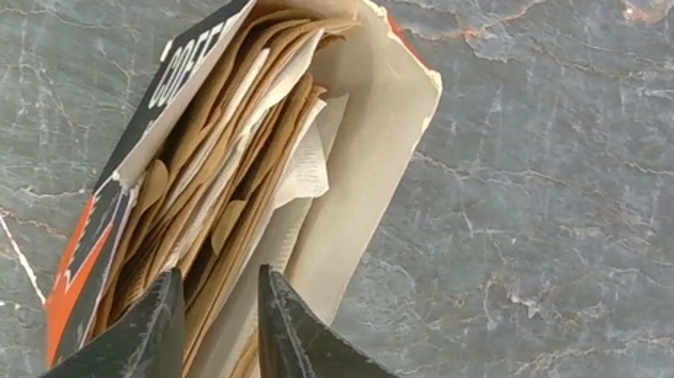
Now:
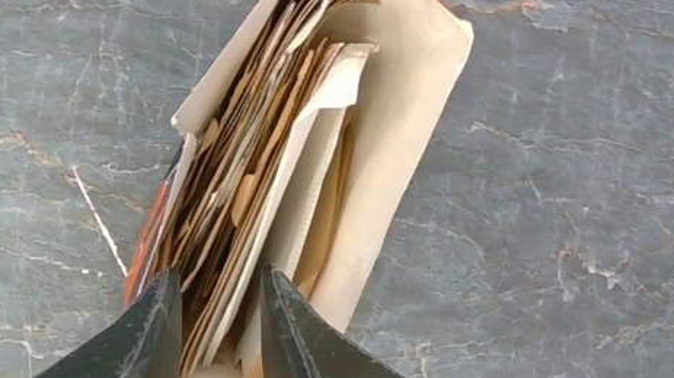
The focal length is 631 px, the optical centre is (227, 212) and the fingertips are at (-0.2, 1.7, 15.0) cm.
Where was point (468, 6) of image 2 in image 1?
[413, 32]
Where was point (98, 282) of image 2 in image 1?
[15, 315]
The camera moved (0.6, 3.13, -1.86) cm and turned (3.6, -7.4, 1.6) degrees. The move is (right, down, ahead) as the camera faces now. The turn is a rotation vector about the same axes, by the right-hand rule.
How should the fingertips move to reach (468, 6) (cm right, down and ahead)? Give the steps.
Same point in image 1: (413, 32)
Lens distortion: small
Corrected for the turn = (413, 32) rotated by (-3.6, 7.4, -1.6) degrees = (497, 60)
Shift in y = 60 − 6 = 54 px
Pixels from centre = 60 − 212 = -152 px
Depth = (focal length × move down − pixels from centre × move ahead) / shift = (631 × 3.13 − (-152) × (-1.86)) / 54 = (1975.03 − 282.72) / 54 = 1692.31 / 54 = 31.3 cm
Right of the camera = (x − centre x) × depth / focal length = (468 − 227) × 31.3 / 631 = 12.0 cm
Down from the camera = (y − centre y) × depth / focal length = (6 − 212) × 31.3 / 631 = -10.2 cm
From the fingertips = (right, down, depth) − fingertips = (12.0, -10.2, 31.3) − (-0.2, 1.7, 15.0) = (12.2, -11.9, 16.3) cm
Between the fingers? no
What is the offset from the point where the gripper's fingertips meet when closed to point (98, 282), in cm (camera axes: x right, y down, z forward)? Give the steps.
Same point in image 1: (15, 315)
Lens distortion: small
Corrected for the turn = (15, 315) rotated by (-3.6, 7.4, -1.6) degrees = (104, 357)
Shift in y = 357 − 282 = 75 px
Pixels from centre = 357 − 212 = 145 px
Depth = (focal length × move down − pixels from centre × move ahead) / shift = (631 × 3.13 − 145 × (-1.86)) / 75 = (1975.03 − (-269.7)) / 75 = 2244.73 / 75 = 29.9 cm
Right of the camera = (x − centre x) × depth / focal length = (98 − 227) × 29.9 / 631 = -6.1 cm
Down from the camera = (y − centre y) × depth / focal length = (282 − 212) × 29.9 / 631 = 3.3 cm
From the fingertips = (right, down, depth) − fingertips = (-6.1, 3.3, 29.9) − (-0.2, 1.7, 15.0) = (-5.9, 1.6, 14.9) cm
Between the fingers? no
